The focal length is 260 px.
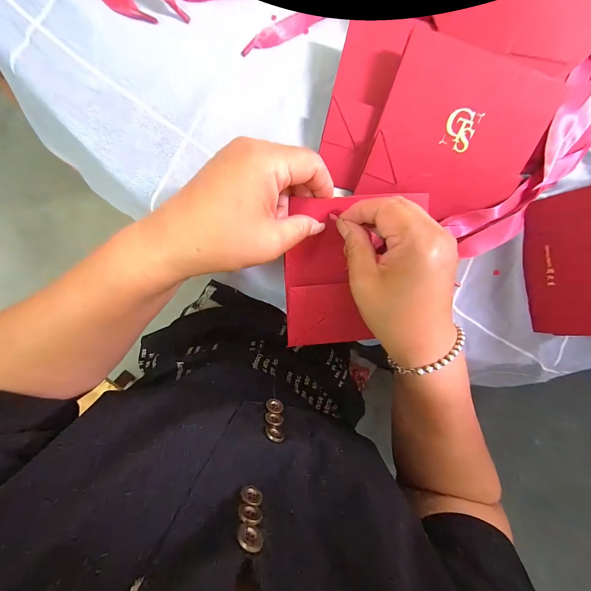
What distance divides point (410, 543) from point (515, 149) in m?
0.362

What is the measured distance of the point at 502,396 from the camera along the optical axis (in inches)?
25.58

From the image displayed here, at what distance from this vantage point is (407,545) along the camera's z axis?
23.2 centimetres

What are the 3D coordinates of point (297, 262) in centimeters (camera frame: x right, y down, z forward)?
(0.2, -2.9, 22.9)

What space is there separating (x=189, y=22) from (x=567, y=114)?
36.3 cm

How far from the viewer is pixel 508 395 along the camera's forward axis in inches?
25.25

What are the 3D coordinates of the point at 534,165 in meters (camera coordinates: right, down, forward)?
(0.232, -0.127, 0.253)

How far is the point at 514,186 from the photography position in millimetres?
241

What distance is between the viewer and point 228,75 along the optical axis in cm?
24.5

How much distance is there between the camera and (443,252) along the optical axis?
0.521 ft

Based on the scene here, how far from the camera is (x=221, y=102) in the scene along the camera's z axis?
0.801 feet

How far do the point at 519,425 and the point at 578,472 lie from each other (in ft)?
0.428

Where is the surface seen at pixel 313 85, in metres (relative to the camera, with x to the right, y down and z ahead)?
(0.018, -0.206, 0.256)

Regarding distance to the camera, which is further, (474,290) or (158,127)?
(474,290)

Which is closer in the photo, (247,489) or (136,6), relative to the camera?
(247,489)

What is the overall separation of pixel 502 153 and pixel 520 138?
1.8cm

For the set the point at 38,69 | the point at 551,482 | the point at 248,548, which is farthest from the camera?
the point at 551,482

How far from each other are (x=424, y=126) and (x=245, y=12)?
200mm

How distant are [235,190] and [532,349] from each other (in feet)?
1.119

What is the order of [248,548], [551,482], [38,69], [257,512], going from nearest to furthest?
[248,548] → [257,512] → [38,69] → [551,482]

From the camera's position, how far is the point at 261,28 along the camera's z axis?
0.247 meters

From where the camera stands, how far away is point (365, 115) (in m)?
0.232

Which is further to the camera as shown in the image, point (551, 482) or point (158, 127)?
point (551, 482)
